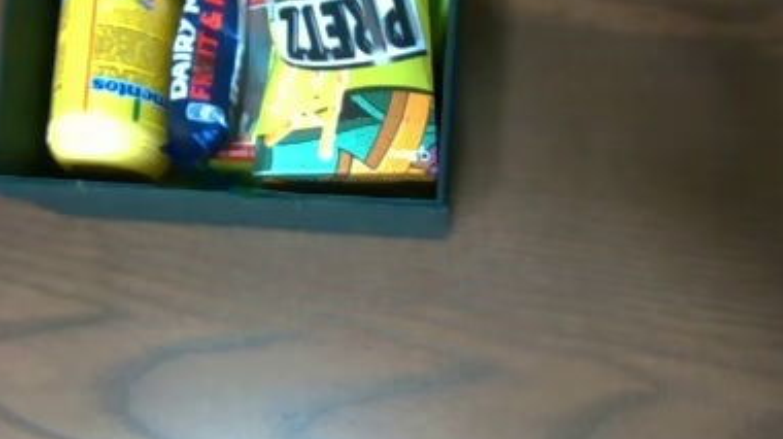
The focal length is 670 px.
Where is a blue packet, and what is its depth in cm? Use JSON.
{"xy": [209, 36], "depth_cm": 30.5}
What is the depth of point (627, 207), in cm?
34.0
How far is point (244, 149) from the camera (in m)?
0.32
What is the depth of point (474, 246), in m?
0.34
